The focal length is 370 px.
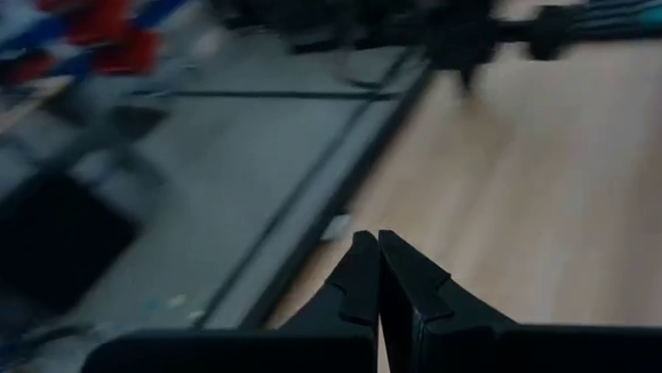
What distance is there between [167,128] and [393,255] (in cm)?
345.7

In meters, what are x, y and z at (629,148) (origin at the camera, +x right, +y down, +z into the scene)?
(0.265, -0.034, 0.322)

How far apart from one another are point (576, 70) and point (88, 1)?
3721 millimetres

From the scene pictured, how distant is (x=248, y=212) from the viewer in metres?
1.942

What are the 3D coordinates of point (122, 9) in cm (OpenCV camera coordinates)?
(-178.6, -151.6, 316.3)

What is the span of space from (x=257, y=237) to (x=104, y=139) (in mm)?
1221

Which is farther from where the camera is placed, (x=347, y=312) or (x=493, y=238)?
(x=493, y=238)

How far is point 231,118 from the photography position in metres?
2.799

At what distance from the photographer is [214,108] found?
3.058 meters

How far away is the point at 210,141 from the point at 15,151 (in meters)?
1.416

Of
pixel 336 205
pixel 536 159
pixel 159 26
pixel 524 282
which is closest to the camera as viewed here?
pixel 524 282

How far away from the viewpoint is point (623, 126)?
13.36 inches

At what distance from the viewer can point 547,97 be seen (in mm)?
405

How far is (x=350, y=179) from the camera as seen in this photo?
0.430 m

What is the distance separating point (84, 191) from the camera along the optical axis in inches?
78.79

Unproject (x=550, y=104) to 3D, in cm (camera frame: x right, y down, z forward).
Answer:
(23.8, -8.9, 39.5)

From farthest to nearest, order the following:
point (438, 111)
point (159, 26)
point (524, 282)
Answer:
point (159, 26) > point (438, 111) > point (524, 282)

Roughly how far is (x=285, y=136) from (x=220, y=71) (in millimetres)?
1710

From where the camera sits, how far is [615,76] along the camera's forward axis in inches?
15.06

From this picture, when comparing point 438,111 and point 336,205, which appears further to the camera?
point 438,111

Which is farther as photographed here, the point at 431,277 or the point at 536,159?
the point at 536,159

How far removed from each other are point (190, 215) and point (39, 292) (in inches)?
32.70

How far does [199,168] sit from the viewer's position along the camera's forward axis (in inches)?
97.83
